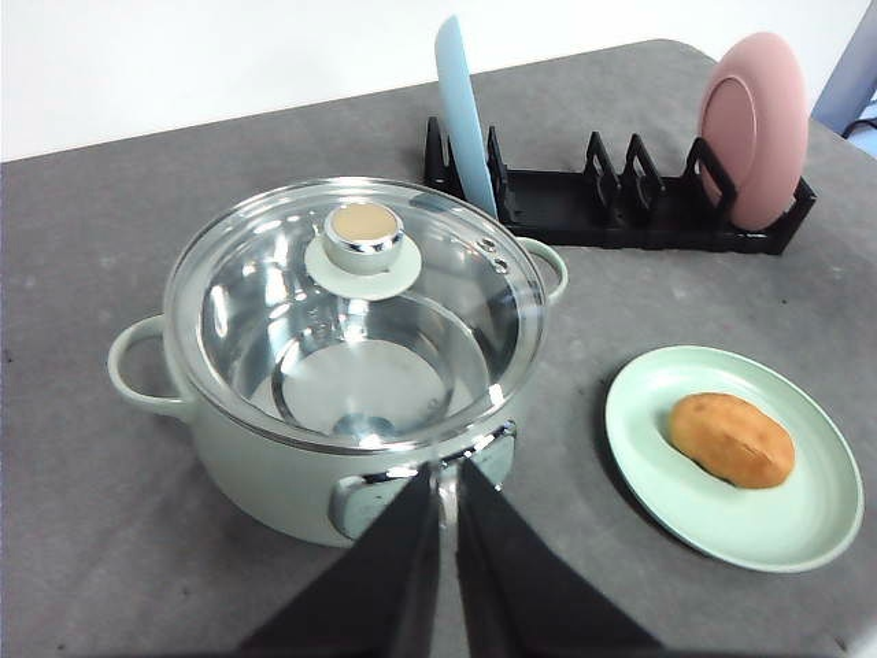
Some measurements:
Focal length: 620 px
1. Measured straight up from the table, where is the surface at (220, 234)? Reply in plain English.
The surface at (220, 234) is 14.0 cm above the table.
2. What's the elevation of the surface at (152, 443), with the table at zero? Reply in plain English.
Measured up from the table, the surface at (152, 443) is at 0.0 cm.
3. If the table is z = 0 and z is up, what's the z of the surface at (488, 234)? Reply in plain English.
Relative to the table, the height of the surface at (488, 234) is 13.6 cm.
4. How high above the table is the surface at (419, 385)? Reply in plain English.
The surface at (419, 385) is 4.3 cm above the table.
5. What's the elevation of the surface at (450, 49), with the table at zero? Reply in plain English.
Relative to the table, the height of the surface at (450, 49) is 19.2 cm.
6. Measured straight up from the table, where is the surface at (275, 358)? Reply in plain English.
Measured up from the table, the surface at (275, 358) is at 4.8 cm.
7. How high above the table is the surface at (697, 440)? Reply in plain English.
Relative to the table, the height of the surface at (697, 440) is 3.1 cm.
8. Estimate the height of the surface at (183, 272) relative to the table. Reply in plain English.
Relative to the table, the height of the surface at (183, 272) is 14.2 cm.
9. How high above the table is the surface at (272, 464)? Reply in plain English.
Measured up from the table, the surface at (272, 464) is at 11.6 cm.
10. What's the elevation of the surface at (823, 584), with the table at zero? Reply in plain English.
Measured up from the table, the surface at (823, 584) is at 0.0 cm.
